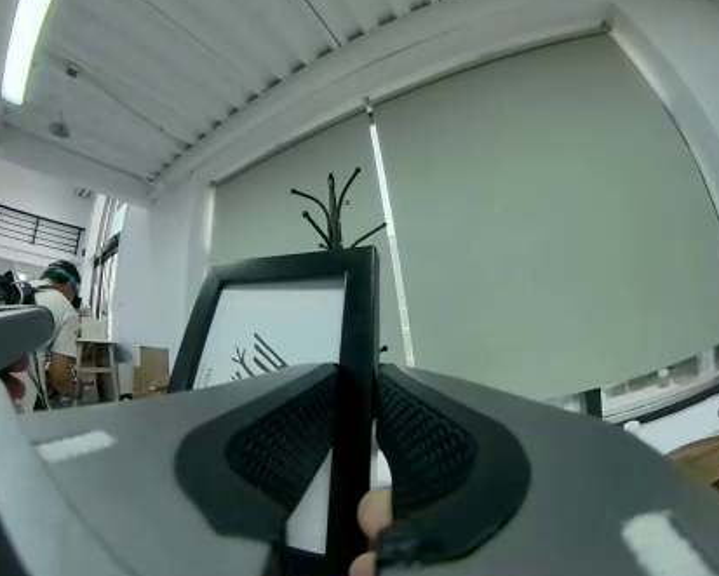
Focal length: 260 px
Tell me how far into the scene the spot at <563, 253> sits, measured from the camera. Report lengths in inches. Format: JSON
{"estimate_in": 39.4}
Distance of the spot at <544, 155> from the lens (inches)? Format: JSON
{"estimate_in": 40.3}
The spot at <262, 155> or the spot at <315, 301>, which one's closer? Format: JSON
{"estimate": "spot at <315, 301>"}
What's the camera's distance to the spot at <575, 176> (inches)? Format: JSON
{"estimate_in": 37.7}
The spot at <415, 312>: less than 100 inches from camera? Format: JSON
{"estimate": true}
